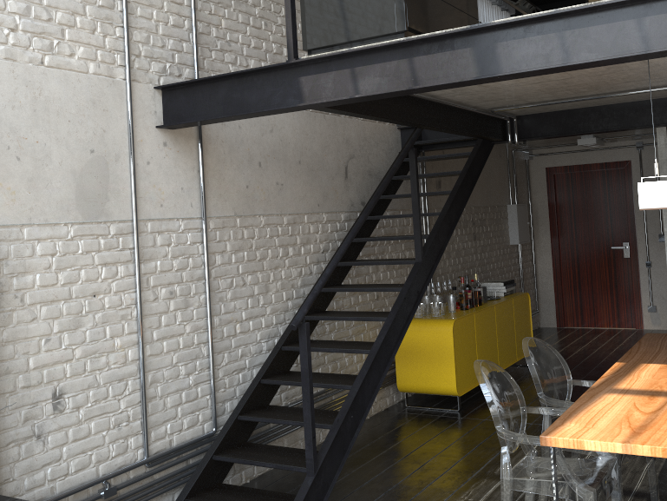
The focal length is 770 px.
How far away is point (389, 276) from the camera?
22.8ft

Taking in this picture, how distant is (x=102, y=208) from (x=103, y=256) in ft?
0.83

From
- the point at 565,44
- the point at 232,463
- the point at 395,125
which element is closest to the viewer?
the point at 565,44

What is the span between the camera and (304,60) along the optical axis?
12.7 ft

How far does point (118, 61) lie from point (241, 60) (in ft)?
3.72

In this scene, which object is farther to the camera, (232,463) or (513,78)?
(232,463)

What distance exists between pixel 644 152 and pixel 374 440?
6176 millimetres

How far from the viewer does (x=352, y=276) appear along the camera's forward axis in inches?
251

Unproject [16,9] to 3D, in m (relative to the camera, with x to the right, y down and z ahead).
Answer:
(-1.53, -1.16, 3.64)

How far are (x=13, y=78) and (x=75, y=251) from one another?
0.91 metres

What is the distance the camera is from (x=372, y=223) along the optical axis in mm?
6218

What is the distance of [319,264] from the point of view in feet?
19.5

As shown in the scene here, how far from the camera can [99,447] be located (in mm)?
4065

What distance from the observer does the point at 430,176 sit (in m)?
6.36

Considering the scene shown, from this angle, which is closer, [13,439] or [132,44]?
[13,439]

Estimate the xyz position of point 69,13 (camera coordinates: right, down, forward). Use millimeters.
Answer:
(-1374, -1231, 3915)

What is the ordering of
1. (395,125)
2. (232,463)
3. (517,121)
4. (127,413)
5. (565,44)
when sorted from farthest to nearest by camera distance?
(395,125) > (517,121) > (232,463) > (127,413) > (565,44)

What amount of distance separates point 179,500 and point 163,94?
228cm

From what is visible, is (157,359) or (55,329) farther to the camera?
(157,359)

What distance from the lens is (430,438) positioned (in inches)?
230

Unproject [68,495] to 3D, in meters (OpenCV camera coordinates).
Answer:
(-1.28, 1.18, 3.85)

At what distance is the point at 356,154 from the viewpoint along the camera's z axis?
647cm

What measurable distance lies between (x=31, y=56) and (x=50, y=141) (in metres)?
0.42
